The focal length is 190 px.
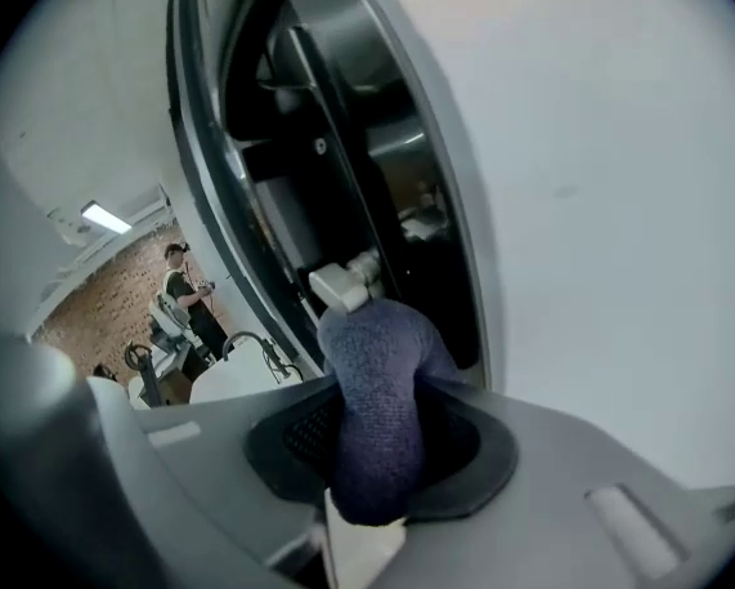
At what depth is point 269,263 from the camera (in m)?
0.13

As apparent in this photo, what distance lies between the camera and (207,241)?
1.92m

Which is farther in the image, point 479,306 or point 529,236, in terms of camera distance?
point 479,306

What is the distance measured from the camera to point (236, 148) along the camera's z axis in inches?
3.06

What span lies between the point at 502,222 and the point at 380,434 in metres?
0.10

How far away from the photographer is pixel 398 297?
0.10 m

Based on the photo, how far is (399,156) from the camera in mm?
63

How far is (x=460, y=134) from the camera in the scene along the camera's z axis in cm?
5.2

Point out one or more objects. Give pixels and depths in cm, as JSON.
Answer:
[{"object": "blue-purple knitted cloth", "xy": [375, 380], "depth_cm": 8.0}]

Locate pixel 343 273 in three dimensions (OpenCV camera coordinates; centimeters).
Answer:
(-1.3, -1.1, 10.3)

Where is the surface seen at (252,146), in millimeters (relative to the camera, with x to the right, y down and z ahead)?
(-61, -75, 78)

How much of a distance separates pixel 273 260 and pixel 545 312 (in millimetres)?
164

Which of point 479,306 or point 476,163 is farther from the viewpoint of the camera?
point 479,306

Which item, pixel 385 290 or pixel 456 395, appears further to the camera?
pixel 385 290

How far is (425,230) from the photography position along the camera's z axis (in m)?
0.07

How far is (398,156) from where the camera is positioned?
63mm

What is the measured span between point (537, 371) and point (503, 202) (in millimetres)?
96
